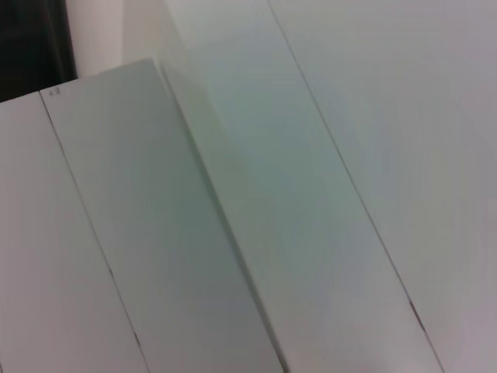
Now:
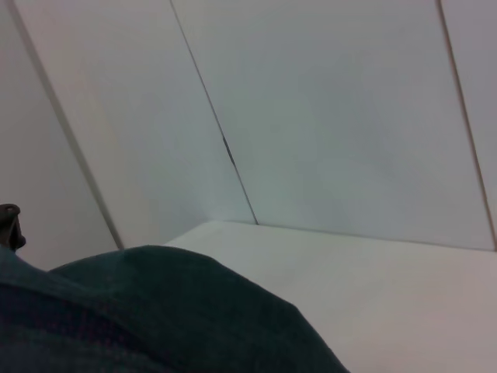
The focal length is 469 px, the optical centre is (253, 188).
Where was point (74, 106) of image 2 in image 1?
[254, 253]
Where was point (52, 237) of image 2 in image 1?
out of view
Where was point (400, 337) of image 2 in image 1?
out of view
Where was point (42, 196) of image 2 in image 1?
[224, 337]
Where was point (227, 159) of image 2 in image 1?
[417, 326]
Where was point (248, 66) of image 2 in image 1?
[438, 239]
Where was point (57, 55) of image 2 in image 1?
[241, 209]
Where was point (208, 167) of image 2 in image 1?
[395, 331]
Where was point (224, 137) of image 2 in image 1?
[412, 304]
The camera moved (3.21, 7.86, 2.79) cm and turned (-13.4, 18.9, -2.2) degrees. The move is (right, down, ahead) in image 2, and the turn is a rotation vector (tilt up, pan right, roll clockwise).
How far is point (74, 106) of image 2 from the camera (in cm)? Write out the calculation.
Match in image 1: (254, 253)
Lens distortion: small
Without the rotation = (254, 253) rotated by (13.4, -18.9, 2.2) degrees = (93, 139)
Shift in y = 139 - 106 = 33 px
Pixels from centre = 139 - 188 = -49 px
Depth = (focal length × move down - pixels from centre × move ahead) / shift = (469 × 7.86 - (-49) × 2.79) / 33 = (3686.34 - (-136.71)) / 33 = 3823.05 / 33 = 115.9 cm
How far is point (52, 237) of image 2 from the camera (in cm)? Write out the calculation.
Match in image 1: out of view, so can't triangulate
Depth by eye ≈ 131.5 cm
